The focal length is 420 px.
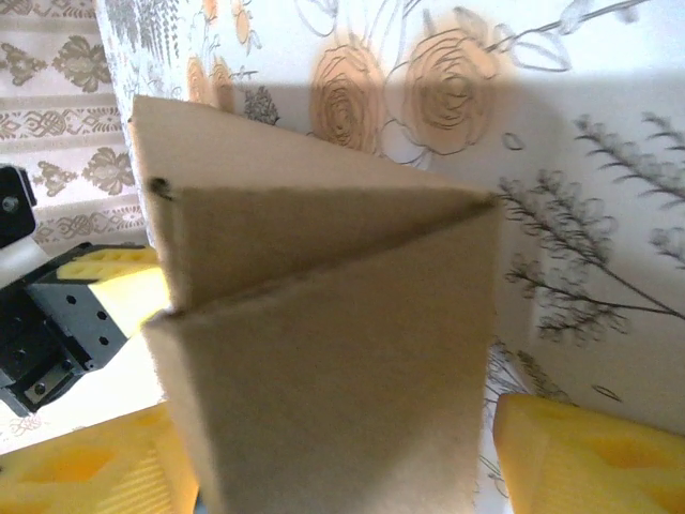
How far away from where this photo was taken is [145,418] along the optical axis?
8.0cm

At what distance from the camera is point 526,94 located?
0.077 m

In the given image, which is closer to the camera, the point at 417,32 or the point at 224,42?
the point at 417,32

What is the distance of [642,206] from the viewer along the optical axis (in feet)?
0.215

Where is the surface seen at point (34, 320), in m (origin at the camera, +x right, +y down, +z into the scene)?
(-0.172, 0.035, 0.229)

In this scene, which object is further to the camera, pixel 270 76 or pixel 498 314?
pixel 270 76

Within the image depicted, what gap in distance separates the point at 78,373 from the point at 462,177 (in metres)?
0.258

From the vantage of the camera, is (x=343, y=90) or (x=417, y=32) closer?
(x=417, y=32)

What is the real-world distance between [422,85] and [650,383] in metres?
0.076

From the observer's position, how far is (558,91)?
72mm

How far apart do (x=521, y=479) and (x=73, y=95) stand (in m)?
0.670

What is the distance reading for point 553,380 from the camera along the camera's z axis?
8.7 centimetres

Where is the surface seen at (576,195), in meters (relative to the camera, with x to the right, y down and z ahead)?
(0.041, -0.011, 0.074)

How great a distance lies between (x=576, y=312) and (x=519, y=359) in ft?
0.063

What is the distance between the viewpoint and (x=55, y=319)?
0.758 ft

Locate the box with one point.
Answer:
(322, 365)

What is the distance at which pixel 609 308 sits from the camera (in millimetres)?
74

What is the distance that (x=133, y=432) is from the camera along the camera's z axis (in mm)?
75
